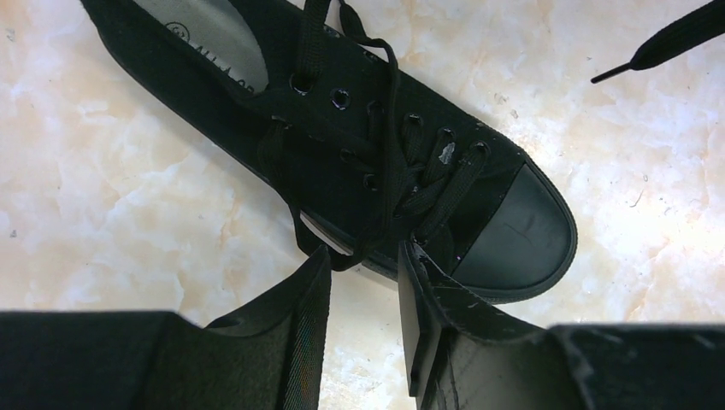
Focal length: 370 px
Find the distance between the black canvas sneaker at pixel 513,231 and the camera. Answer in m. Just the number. 0.165
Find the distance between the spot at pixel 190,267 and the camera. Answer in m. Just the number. 0.197
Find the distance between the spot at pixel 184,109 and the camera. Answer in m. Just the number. 0.161
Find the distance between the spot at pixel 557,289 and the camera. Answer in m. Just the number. 0.217
